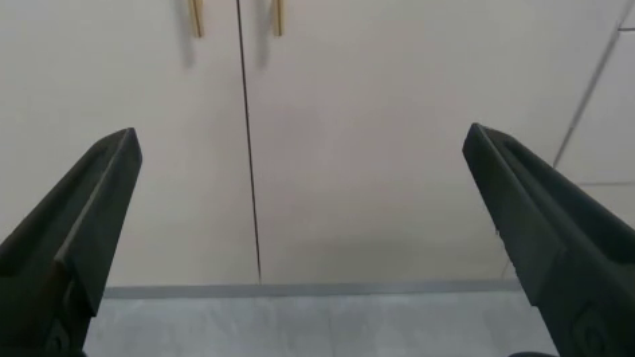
[request] Compare the point at 309,321 with the point at 540,38: which one is closer to the camera?
[reply] the point at 540,38
[request] Depth reading at the point at 275,58? (in centimeters) Round it.
[reply] 47 centimetres
[request] camera to the point at 357,83 distance pls
(in centimeters) Round it.
[reply] 50 centimetres
[request] depth of the point at 373,321
(in centimeters) Round it.
[reply] 80 centimetres
[request] Tell me the distance between the point at 540,38 and the point at 373,321. (in centimeters) Round it.
[reply] 53 centimetres
[request] Find the distance between the point at 235,157 and the camera. (in centimeters) Round it.
[reply] 55 centimetres
[request] Quick check: how far is the point at 275,58 from the point at 357,83? (in centimeters) Round it.
[reply] 10 centimetres
